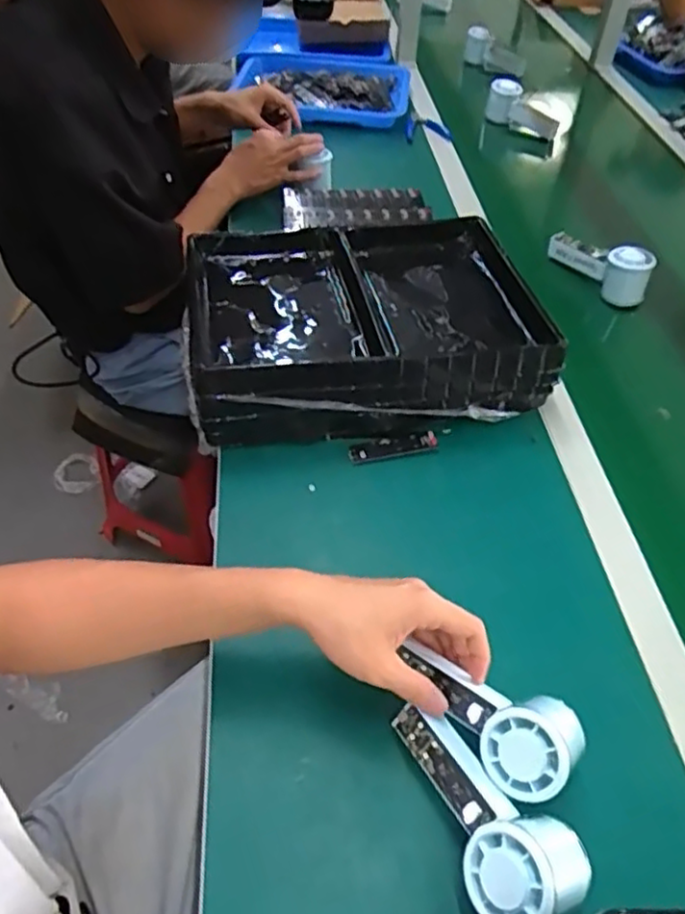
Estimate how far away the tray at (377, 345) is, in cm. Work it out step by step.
Edge pixels: (189, 369), (567, 343)
Physical size ≈ 43.4 cm
Size in the image = sqrt((567 - 189)^2 + (369 - 343)^2) = 379 px
Focal length ≈ 680 px
Distance from the camera = focal length * physical size / size in the image = 680 * 43.4 / 379 = 77.9 cm
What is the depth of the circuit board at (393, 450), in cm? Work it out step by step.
Edge pixels: (348, 455), (437, 440)
Physical size ≈ 9.2 cm
Size in the image = sqrt((437 - 348)^2 + (455 - 440)^2) = 90 px
Distance from the camera = focal length * physical size / size in the image = 680 * 9.2 / 90 = 69.5 cm
